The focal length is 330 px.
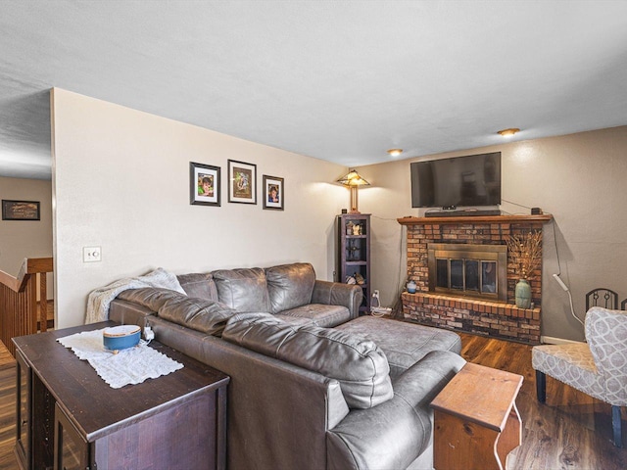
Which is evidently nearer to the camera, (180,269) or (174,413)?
(174,413)

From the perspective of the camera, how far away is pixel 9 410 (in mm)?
2303

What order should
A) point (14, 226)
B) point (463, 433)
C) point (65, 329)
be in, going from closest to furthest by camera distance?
point (463, 433)
point (65, 329)
point (14, 226)

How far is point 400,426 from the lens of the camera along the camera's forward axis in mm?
1102

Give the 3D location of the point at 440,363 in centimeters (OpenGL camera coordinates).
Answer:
(60, -61, -155)

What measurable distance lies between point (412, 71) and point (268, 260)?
2.59 metres

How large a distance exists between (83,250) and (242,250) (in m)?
1.52

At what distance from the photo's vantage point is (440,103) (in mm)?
2590

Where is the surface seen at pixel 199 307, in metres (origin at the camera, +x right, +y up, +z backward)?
(-0.59, -0.37, -1.67)

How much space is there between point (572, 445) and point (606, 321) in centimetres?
76

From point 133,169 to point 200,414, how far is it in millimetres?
2180

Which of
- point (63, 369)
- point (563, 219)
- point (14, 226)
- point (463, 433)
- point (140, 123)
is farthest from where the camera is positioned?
point (14, 226)

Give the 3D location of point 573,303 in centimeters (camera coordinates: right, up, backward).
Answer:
(281, -74, -352)

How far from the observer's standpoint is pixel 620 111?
2.79m

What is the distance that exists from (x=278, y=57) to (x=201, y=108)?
108cm

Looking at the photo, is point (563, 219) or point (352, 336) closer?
point (352, 336)

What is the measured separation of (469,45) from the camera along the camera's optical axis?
1.78 metres

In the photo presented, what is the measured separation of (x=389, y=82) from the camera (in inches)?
87.7

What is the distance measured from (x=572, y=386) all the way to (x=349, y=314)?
77.3 inches

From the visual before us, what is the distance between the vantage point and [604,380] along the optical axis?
6.45 ft

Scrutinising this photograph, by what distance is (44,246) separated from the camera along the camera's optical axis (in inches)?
237

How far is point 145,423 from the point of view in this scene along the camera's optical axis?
3.65 feet
